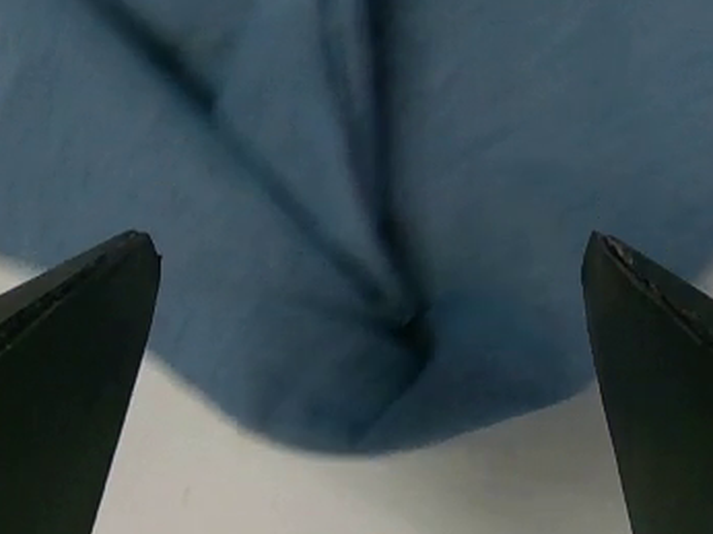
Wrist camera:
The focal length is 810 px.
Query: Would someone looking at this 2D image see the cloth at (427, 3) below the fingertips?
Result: No.
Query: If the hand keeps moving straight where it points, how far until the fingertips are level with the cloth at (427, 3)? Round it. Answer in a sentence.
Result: In the pointing direction, the distance still to close between the jaws and the cloth at (427, 3) is 5 in.
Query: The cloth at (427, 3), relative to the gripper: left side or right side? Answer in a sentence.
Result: Horizontally, the cloth at (427, 3) is offset from the gripper to the right.
